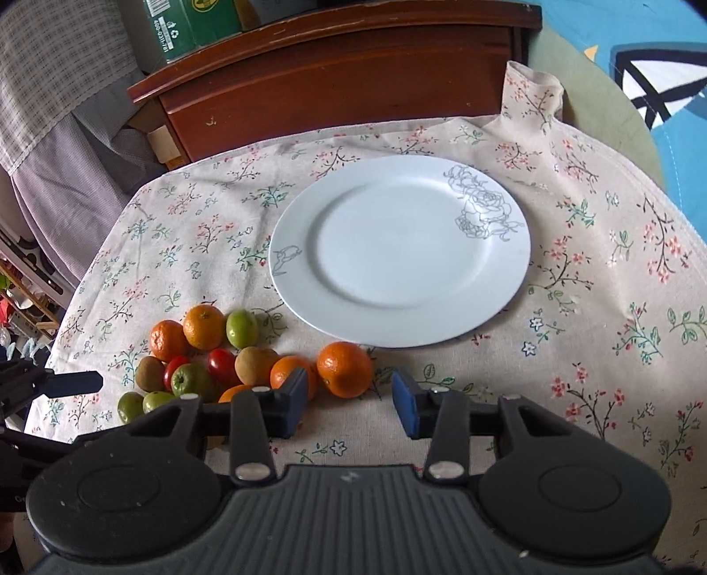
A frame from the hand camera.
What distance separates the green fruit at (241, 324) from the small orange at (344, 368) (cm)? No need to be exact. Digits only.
9
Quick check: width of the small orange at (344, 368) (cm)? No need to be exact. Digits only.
3
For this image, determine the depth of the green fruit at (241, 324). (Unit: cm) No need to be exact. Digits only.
22
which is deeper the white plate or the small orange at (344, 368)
white plate
